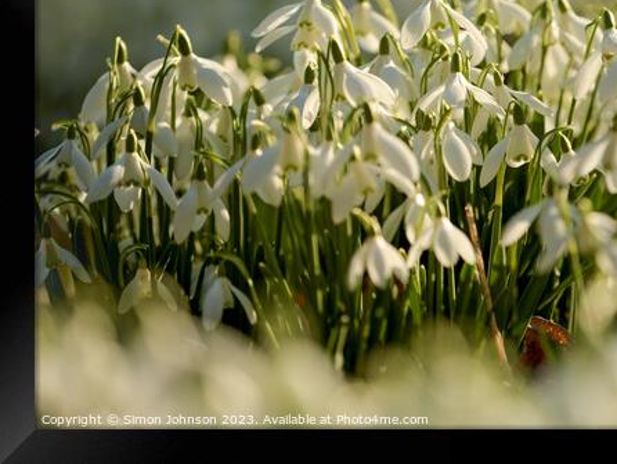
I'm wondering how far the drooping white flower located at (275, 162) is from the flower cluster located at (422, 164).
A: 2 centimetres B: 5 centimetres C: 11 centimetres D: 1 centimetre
B
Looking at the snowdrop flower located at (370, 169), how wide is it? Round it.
3 centimetres
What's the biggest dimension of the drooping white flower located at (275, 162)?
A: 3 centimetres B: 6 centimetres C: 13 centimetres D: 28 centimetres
A
